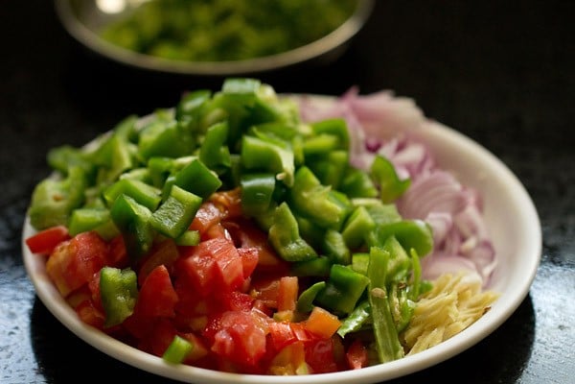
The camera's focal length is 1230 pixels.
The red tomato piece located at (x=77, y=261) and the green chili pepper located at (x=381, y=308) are 11.6 centimeters apart.
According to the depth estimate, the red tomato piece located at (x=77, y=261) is 46.4 centimeters from the camera.
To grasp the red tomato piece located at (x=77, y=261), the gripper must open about 2.4 centimeters.
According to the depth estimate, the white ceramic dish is 49.0 centimeters from the camera.
